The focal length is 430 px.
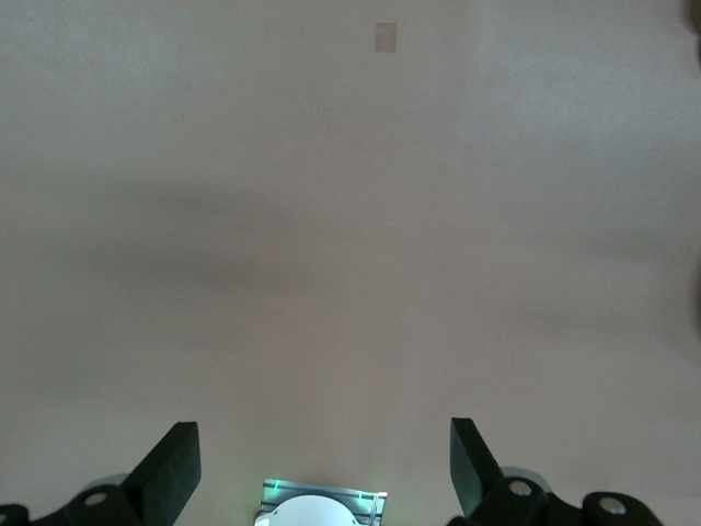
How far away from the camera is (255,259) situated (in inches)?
21.77

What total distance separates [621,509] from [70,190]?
2.043 ft

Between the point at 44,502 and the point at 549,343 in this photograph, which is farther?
the point at 44,502

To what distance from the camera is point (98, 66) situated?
485 mm

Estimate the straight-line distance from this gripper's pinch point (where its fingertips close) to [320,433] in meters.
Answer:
0.510

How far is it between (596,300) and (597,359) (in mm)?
90

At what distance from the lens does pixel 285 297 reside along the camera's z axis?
56.9 centimetres

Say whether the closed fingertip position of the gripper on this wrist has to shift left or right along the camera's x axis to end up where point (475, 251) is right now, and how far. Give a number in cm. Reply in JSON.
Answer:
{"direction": "right", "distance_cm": 16.6}

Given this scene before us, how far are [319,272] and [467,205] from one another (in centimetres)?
20.5

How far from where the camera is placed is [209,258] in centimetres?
55.4

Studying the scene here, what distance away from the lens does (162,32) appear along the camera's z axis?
0.473 metres

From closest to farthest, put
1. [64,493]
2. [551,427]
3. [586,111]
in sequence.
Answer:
[586,111], [551,427], [64,493]

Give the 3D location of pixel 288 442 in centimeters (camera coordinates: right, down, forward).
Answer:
(-9.9, 26.5, 64.3)

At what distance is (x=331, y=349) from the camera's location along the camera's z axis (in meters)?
0.591

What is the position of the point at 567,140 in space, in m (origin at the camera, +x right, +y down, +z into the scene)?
(0.254, -0.151, 0.500)

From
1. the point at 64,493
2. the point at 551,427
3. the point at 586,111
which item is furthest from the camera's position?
the point at 64,493

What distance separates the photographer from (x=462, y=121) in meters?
0.495

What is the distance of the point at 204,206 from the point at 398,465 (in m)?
0.475

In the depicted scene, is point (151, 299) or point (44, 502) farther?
point (44, 502)

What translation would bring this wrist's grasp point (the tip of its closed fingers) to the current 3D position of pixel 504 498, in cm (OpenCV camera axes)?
(4.6, -0.8, -6.4)

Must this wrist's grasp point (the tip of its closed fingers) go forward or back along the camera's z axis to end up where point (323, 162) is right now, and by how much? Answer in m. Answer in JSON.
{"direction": "forward", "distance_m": 0.348}

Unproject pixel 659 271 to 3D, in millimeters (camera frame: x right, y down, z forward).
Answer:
(397, 4, 546)

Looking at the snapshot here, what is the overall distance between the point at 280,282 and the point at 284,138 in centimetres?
18.2

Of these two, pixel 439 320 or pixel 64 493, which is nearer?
pixel 439 320

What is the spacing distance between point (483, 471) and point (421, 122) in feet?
1.463

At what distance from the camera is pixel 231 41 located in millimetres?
474

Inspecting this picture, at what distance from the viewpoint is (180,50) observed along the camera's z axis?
479mm
